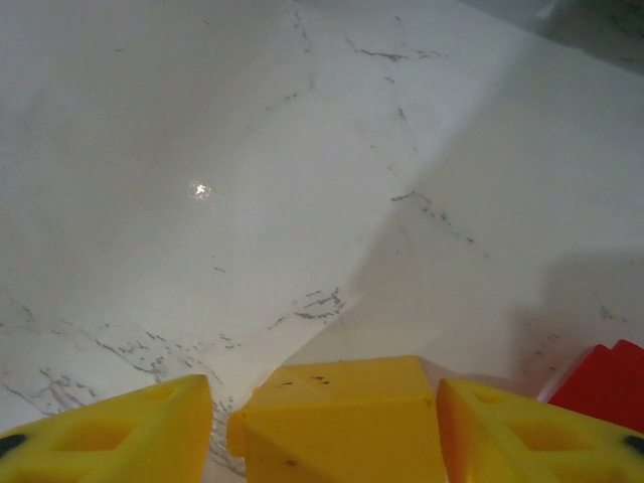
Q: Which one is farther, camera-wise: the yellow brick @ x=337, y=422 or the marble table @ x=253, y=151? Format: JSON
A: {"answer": "marble table"}
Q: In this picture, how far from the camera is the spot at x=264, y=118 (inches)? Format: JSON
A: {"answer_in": 4.4}
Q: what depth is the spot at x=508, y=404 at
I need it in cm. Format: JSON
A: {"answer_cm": 7.5}
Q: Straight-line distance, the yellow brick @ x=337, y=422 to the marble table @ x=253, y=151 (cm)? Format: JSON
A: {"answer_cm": 7.4}
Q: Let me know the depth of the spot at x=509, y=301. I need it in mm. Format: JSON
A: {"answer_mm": 102}
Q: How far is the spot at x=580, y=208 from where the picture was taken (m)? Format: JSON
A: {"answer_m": 0.101}
